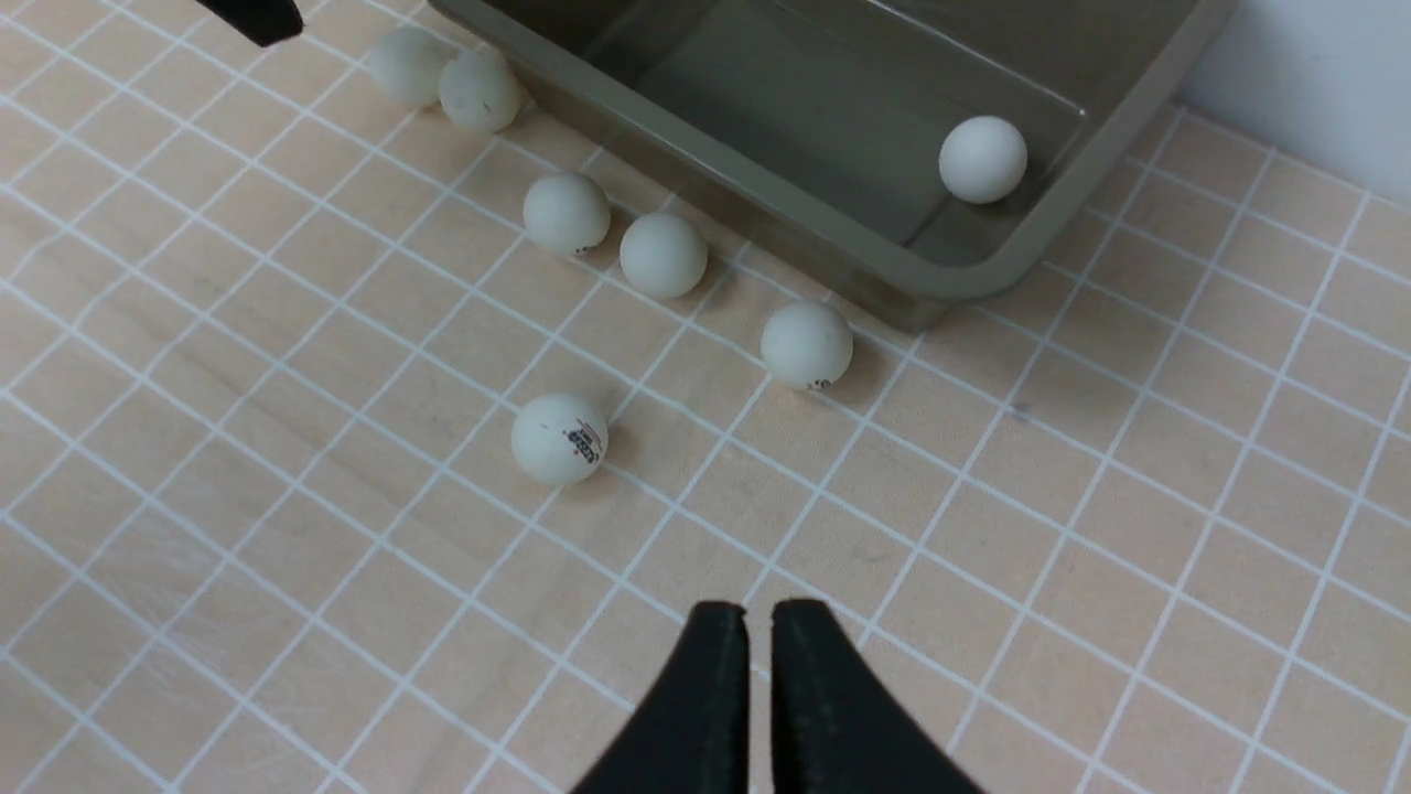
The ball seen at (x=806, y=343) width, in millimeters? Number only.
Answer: 39
